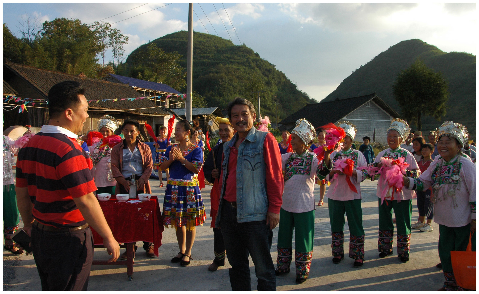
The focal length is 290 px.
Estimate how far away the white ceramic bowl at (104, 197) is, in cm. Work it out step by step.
Edge pixels: (97, 195), (111, 195)
Real size: about 17.6 cm
Size in the image = 111 - 97 = 14 px
Distance from the camera = focal length * real size / size in the image = 290 * 17.6 / 14 = 364.6 cm
